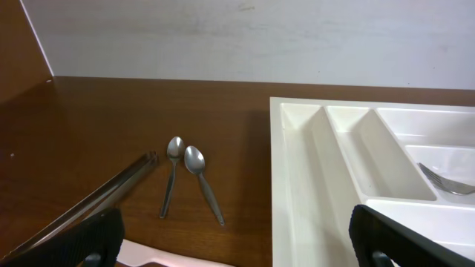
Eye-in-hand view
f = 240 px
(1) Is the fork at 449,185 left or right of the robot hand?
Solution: Right.
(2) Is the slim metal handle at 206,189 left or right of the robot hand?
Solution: Left.
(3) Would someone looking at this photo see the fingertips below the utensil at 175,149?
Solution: Yes.
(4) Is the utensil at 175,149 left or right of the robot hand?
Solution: Left.
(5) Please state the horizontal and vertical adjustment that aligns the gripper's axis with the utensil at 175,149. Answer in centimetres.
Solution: 9.8 centimetres to the left; 11.5 centimetres down.
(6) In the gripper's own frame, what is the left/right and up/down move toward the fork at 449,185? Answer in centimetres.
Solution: 28.8 centimetres to the right; 13.4 centimetres down.
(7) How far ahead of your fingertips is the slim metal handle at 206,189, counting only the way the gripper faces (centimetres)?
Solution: About 18.7 centimetres.
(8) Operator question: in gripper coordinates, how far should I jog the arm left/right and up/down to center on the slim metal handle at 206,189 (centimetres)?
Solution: 4.2 centimetres to the left; 13.7 centimetres down.
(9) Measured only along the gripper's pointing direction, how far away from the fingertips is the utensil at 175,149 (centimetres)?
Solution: About 25.7 centimetres.
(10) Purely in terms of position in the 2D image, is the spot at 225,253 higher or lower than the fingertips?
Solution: Lower.
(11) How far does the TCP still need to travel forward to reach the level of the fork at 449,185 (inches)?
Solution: About 7.5 inches.
